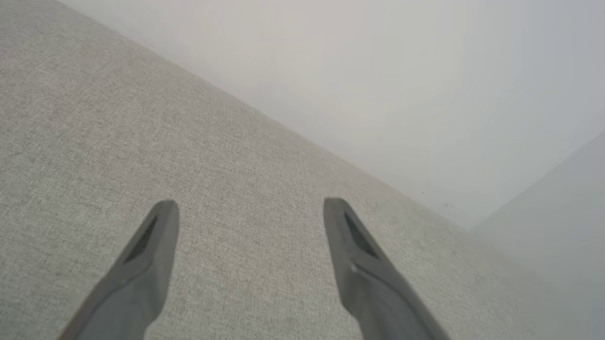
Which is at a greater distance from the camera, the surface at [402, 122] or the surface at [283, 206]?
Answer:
The surface at [402, 122] is more distant.
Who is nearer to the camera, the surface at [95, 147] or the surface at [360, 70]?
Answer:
The surface at [95, 147], I think.
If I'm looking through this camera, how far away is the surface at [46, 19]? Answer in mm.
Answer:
319 mm from the camera.
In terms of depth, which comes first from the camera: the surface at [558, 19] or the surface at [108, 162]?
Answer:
Looks like the surface at [108, 162].
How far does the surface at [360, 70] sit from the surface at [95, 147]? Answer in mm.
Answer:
It comes to 447 mm.
